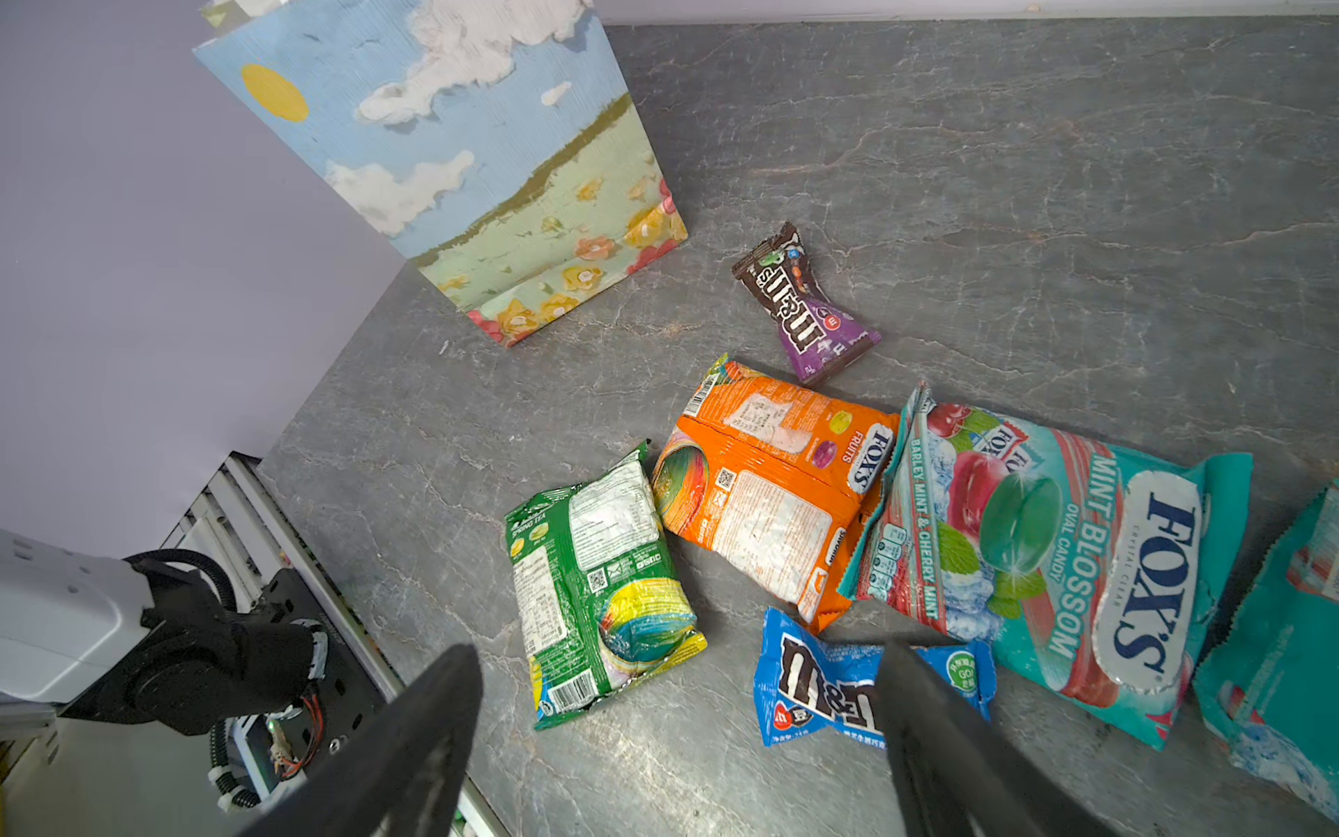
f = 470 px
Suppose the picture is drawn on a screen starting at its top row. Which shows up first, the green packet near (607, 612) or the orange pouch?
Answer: the orange pouch
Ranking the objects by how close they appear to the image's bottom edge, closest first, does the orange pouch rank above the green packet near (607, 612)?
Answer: no
